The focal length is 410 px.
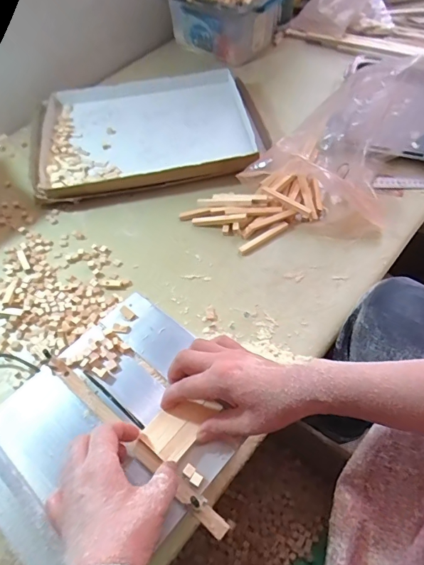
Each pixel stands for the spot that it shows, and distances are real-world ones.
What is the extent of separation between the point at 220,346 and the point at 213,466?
0.383 feet

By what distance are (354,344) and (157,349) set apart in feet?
0.801

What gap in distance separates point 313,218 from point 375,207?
0.104 meters

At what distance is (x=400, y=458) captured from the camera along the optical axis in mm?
431

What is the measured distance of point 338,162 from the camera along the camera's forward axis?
0.778 metres

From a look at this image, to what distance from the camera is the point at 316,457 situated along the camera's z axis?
713 mm

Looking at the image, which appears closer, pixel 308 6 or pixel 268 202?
pixel 268 202

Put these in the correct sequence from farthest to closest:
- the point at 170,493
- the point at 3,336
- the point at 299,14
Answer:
the point at 299,14, the point at 3,336, the point at 170,493

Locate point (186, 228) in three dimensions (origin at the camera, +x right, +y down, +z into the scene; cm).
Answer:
(-4.5, -9.3, 71.1)

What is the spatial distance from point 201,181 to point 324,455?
0.527m

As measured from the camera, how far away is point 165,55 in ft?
3.659

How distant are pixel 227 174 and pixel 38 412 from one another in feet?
1.636

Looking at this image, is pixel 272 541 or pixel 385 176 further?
pixel 385 176

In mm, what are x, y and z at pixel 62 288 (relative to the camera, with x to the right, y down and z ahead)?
(-234, 10, 648)

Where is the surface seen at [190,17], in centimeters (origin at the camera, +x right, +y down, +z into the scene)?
(-5.4, -65.5, 101.8)

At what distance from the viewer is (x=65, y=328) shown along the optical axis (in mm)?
597

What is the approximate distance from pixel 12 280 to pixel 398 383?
0.579 m

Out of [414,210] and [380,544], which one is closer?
[380,544]

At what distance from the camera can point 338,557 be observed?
1.336 feet

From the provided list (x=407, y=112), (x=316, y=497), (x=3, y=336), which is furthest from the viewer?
(x=407, y=112)

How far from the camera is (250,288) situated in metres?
0.630

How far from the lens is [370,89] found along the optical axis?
76.5 cm

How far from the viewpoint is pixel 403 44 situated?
1.001m
